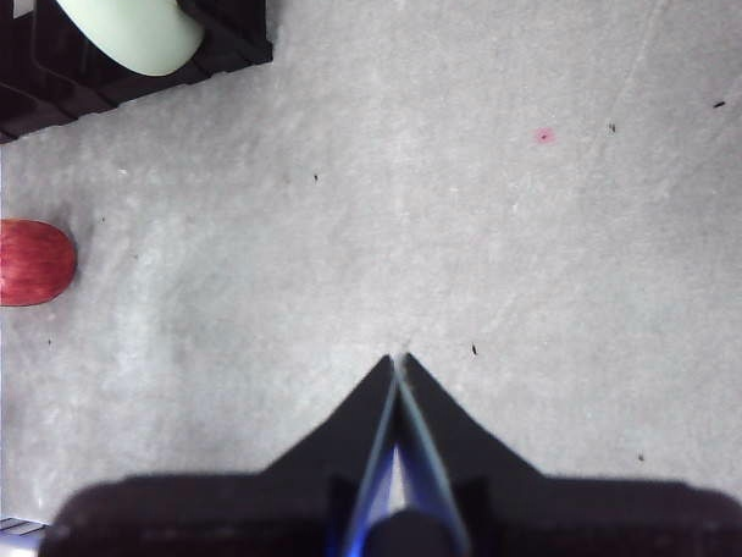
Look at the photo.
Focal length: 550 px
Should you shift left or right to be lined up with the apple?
left
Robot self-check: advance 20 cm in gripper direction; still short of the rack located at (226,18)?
Yep.
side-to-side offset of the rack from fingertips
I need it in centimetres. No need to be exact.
left: 12
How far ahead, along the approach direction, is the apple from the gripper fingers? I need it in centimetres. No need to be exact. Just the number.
30
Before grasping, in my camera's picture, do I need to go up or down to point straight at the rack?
up
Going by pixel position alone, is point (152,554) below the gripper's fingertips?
Yep.
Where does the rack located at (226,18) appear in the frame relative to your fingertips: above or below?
Above.
